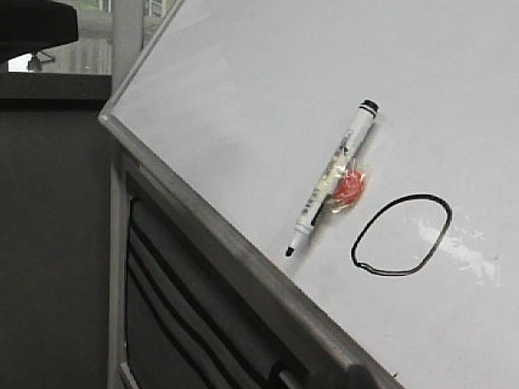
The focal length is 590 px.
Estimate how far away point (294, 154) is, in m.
0.528
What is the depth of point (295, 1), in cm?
60.3
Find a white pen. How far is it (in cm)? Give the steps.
Pixel: (357, 130)
Edge pixels: (288, 255), (373, 102)
Span in pixels = sqrt((373 - 288)^2 + (255 - 102)^2) = 175 px
Physical span ≈ 13.7 cm
Distance = focal length * physical span / span in pixels = 590 * 13.7 / 175 = 46.2 cm
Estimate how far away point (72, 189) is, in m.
1.005
